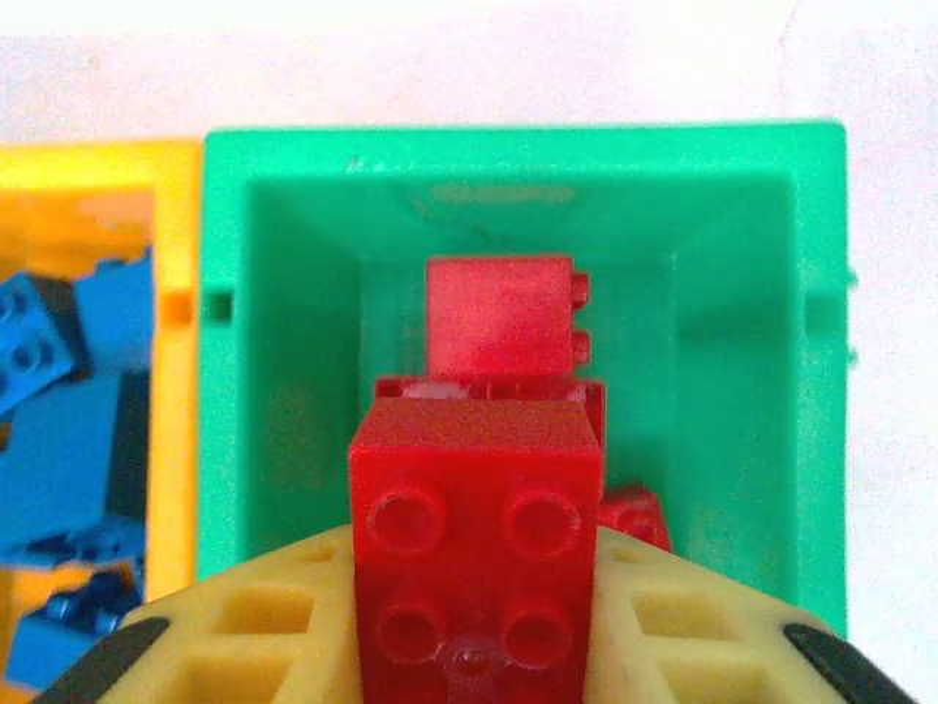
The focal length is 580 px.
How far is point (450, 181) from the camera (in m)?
0.110
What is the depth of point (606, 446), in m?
0.177
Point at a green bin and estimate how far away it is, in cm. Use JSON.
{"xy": [705, 231], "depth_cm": 14.3}
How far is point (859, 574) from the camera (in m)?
0.172
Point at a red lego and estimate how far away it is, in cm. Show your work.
Position in the image: (477, 492)
Edge pixels: (355, 550), (594, 550)
Apparent span = 594 − 355 = 239 px
True span ≈ 2.9 cm
Distance from the camera = focal length × true span / apparent span = 580 × 2.9 / 239 = 7.0 cm
